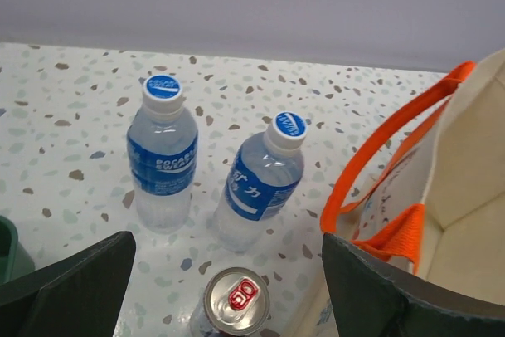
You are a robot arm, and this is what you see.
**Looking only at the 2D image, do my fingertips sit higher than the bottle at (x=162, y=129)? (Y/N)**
N

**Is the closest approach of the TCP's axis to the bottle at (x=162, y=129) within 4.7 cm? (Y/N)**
N

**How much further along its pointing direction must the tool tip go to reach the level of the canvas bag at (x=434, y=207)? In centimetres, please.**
about 20.1 cm

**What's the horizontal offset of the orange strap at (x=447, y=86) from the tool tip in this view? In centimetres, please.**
right: 18.2 cm

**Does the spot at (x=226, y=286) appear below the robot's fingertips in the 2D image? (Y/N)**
Y

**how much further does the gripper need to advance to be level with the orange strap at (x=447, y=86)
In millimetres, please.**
about 163 mm

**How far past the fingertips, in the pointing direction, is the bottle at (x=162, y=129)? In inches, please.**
about 5.0 in

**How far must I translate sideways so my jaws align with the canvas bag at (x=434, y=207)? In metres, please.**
right: 0.282 m

